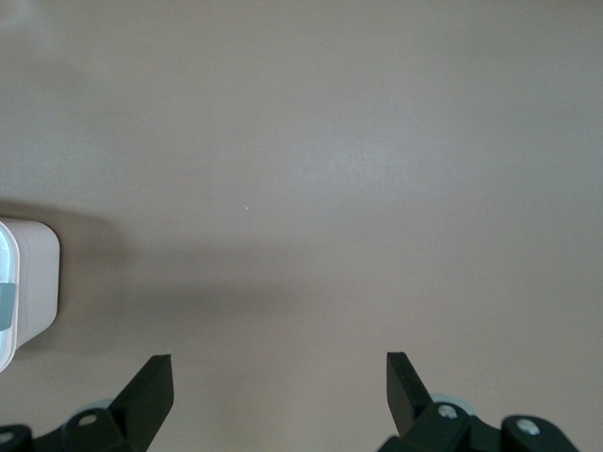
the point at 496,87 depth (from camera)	61 cm
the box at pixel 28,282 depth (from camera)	53 cm
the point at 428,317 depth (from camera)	65 cm
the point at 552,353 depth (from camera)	65 cm
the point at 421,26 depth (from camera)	61 cm
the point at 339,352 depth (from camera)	65 cm
